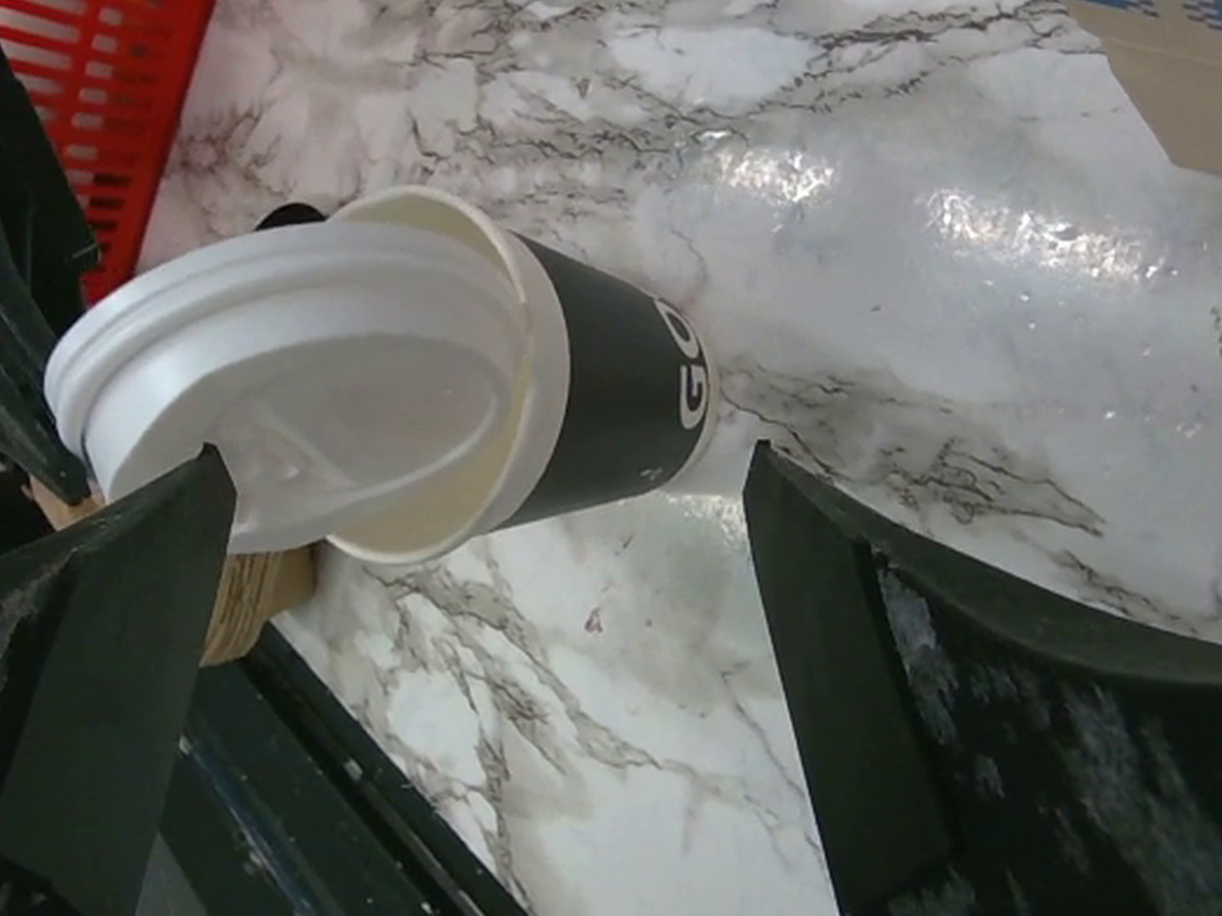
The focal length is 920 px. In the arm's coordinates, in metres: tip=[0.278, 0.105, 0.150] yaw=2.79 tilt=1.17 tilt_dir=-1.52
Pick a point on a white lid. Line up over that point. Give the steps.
White lid: at (342, 354)
Where the gripper would land: (851, 480)
Error right in the picture ≈ -0.014 m
Error up in the picture ≈ 0.020 m
Picture right, in the arm's axes = (cos(yaw), sin(yaw)) = (cos(2.79), sin(2.79)) = (-0.939, 0.344)
Picture up, in the arm's axes = (-sin(yaw), cos(yaw)) = (-0.344, -0.939)
Move = error right * picture right + error up * picture up = -0.014 * (-0.939, 0.344) + 0.020 * (-0.344, -0.939) = (0.006, -0.024) m
New position = tip + move = (0.278, 0.105) + (0.006, -0.024) = (0.284, 0.081) m
Length of the move = sqrt(0.006^2 + (-0.024)^2) = 0.025 m
Lined up before moving (within 0.02 m)? 0.025 >= 0.02, so no
